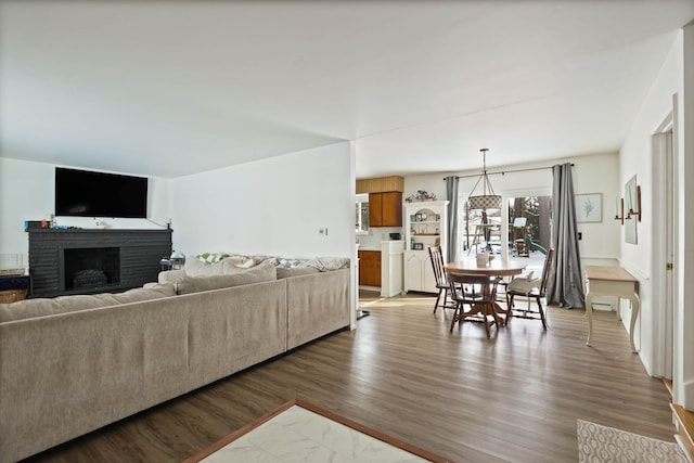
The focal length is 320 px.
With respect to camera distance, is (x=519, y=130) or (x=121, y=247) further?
(x=121, y=247)

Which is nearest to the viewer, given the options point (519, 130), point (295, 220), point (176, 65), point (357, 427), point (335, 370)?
point (357, 427)

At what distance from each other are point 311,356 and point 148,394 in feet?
4.84

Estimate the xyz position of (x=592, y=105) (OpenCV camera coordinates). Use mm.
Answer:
(2442, -1251, 3197)

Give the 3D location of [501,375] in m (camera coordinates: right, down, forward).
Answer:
(1.32, 1.23, 2.74)

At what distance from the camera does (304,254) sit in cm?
480

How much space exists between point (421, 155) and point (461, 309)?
8.12 ft

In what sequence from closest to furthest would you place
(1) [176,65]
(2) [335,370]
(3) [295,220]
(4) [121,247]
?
(1) [176,65], (2) [335,370], (3) [295,220], (4) [121,247]

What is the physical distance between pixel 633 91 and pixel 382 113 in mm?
2241

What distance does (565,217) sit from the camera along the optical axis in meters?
5.29

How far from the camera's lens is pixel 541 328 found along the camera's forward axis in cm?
412

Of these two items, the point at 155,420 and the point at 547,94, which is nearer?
the point at 155,420

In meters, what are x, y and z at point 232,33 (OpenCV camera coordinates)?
(-0.69, -1.20, 1.94)

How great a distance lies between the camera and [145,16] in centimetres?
177

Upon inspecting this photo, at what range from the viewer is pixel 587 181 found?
5270 mm

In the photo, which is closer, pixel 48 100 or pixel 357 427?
pixel 357 427

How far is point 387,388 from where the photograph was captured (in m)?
2.53

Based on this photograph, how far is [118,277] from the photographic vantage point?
6.31 m

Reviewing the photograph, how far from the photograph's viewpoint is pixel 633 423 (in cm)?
205

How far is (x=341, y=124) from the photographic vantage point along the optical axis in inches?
142

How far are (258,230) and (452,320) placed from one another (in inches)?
132

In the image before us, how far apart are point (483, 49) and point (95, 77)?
113 inches

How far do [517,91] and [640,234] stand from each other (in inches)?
78.9
